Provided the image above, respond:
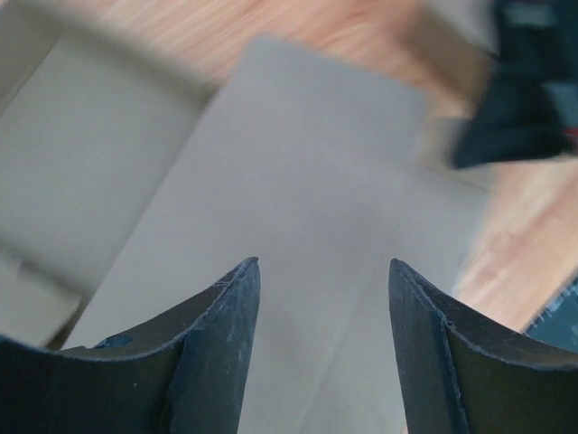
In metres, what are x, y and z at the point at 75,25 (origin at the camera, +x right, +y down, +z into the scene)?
(-0.218, -0.196, 0.422)

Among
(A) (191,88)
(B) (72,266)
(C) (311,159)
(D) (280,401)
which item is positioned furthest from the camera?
(A) (191,88)

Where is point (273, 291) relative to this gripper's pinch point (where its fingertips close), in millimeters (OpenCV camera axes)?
(-24, 34, 132)

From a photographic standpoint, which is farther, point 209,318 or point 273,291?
point 273,291

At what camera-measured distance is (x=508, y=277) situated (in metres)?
0.369

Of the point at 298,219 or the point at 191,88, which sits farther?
the point at 191,88

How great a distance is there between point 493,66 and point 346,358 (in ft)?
0.653

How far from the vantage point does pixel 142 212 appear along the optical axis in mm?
382

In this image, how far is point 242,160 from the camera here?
12.31 inches

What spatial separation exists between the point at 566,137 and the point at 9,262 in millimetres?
443

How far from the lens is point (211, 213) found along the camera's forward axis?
30.5 cm

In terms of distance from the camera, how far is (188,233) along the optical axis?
0.303 metres

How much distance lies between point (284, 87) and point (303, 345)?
0.202 metres

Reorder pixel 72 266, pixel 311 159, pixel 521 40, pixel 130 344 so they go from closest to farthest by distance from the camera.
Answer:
1. pixel 130 344
2. pixel 521 40
3. pixel 311 159
4. pixel 72 266

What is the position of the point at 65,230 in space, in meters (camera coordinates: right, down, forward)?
(-0.204, 0.012, 0.378)

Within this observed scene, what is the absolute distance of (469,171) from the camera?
10.92 inches

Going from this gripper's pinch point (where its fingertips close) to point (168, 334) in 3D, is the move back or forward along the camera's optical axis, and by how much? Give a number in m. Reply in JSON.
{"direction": "back", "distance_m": 0.068}

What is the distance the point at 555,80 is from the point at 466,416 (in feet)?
0.604

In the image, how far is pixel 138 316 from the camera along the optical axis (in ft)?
0.944

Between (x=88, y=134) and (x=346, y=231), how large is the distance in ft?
0.906

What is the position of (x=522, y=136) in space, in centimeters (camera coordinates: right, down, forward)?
(14.2, -4.9, 22.5)

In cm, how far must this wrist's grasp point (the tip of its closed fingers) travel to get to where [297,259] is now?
13.7

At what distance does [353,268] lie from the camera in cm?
27.6

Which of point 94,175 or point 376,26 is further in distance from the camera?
point 376,26

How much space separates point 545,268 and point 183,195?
1.158 ft

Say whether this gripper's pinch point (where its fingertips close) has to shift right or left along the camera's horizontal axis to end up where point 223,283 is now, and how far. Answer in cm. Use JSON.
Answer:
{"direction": "left", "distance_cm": 3.3}

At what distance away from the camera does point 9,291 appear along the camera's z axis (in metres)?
0.366
